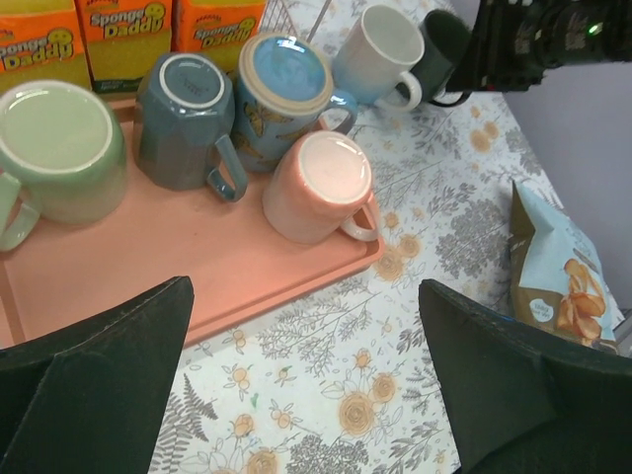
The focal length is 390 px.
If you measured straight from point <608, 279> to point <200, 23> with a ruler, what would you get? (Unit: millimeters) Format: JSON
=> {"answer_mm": 721}
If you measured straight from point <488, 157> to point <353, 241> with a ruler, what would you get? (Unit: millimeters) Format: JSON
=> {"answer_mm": 306}
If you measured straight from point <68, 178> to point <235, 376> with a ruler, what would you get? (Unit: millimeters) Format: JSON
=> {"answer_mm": 217}
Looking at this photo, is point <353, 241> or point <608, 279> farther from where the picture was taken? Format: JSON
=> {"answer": "point <608, 279>"}
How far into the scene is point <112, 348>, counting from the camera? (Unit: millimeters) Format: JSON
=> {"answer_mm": 90}
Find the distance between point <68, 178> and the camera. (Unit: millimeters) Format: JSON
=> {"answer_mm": 260}
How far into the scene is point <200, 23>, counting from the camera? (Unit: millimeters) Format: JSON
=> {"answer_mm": 328}
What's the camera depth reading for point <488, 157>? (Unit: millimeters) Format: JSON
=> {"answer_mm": 591}
